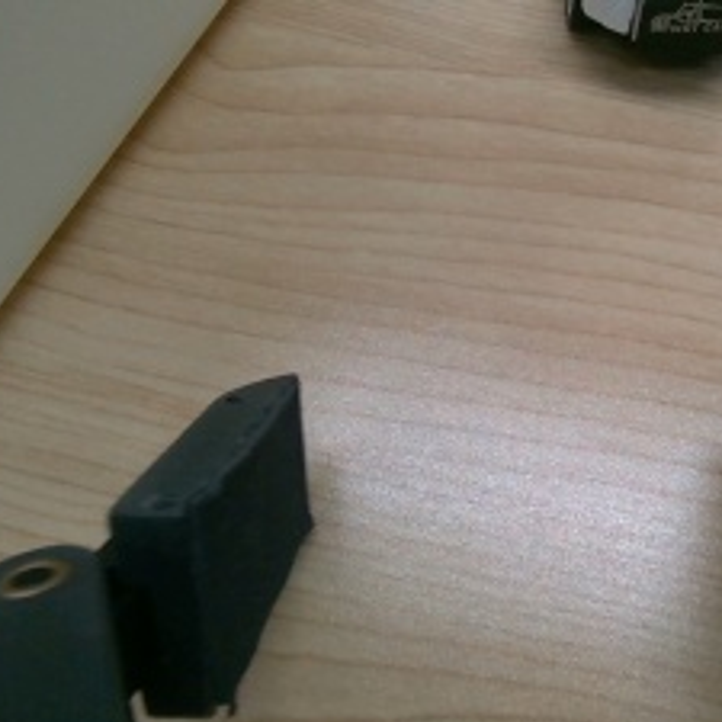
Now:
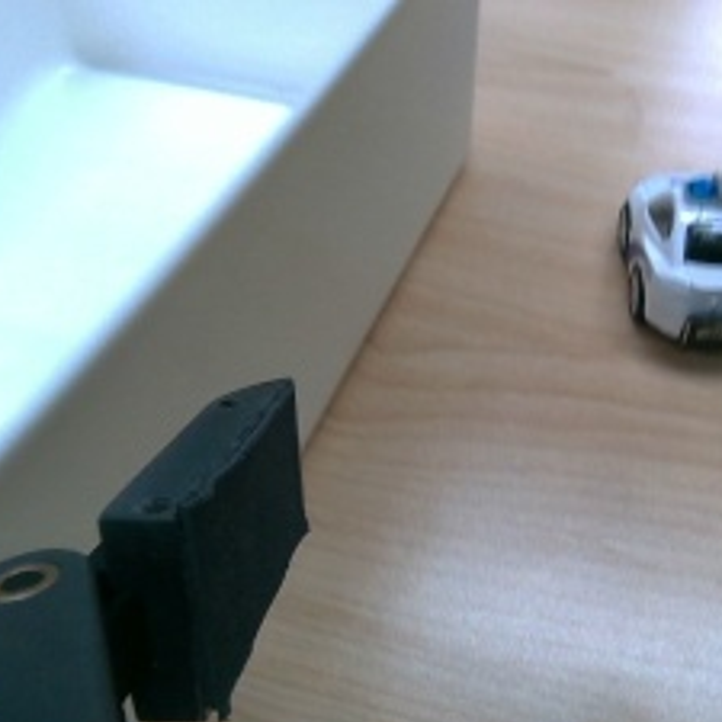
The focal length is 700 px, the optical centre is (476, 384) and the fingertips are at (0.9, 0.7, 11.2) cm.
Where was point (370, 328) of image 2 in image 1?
[210, 38]
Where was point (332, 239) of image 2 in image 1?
out of view
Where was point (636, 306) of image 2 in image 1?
[572, 6]
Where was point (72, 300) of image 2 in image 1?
out of view
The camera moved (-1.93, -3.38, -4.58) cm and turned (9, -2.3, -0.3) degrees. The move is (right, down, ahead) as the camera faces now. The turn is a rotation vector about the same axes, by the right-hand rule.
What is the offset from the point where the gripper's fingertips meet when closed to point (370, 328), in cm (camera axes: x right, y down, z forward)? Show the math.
In image 1: (210, 38)
Lens distortion: small
Without the rotation = (210, 38) rotated by (-9, 2.3, 0.3) degrees = (258, 168)
Shift in y = 168 - 328 = -160 px
Pixels from centre = 168 - 384 = -216 px
Depth = (focal length * move down - pixels from centre * move ahead) / shift = (700 * (-3.38) - (-216) * (-4.58)) / (-160) = (-2366 - 989.28) / (-160) = -3355.28 / (-160) = 21.0 cm
Right of the camera = (x - centre x) * depth / focal length = (370 - 476) * 21.0 / 700 = -3.2 cm
Down from the camera = (y - centre y) * depth / focal length = (328 - 384) * 21.0 / 700 = -1.7 cm
Offset = (right, down, depth) - fingertips = (-3.2, -1.7, 21.0) - (0.9, 0.7, 11.2) = (-4.1, -2.4, 9.8) cm
Would closing now pinch that exact spot? no
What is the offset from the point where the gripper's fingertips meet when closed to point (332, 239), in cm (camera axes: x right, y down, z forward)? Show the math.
In image 1: out of view, so can't triangulate
Estimated depth: about 16.4 cm
Right of the camera = (x - centre x) * depth / focal length = (332 - 476) * 16.4 / 700 = -3.4 cm
Down from the camera = (y - centre y) * depth / focal length = (239 - 384) * 16.4 / 700 = -3.4 cm
Offset = (right, down, depth) - fingertips = (-3.4, -3.4, 16.4) - (0.9, 0.7, 11.2) = (-4.3, -4.1, 5.2) cm
Would closing now pinch that exact spot? no
